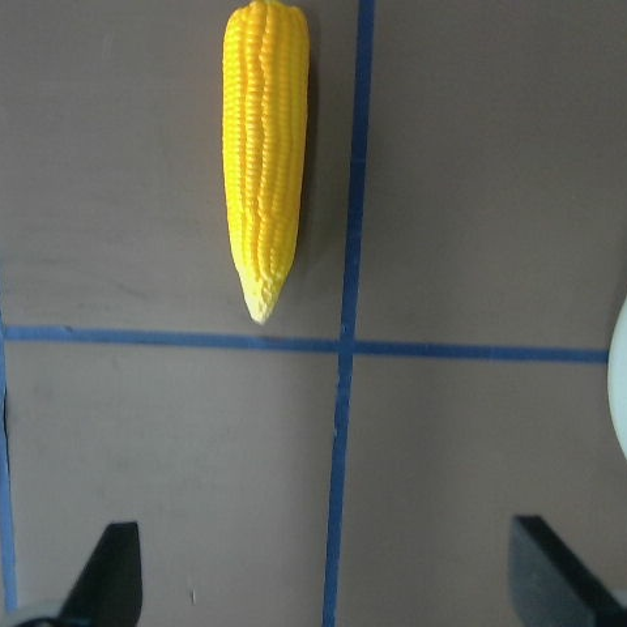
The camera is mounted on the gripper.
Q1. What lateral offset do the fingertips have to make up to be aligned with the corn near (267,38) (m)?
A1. 0.015 metres to the left

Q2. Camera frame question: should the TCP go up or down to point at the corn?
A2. up

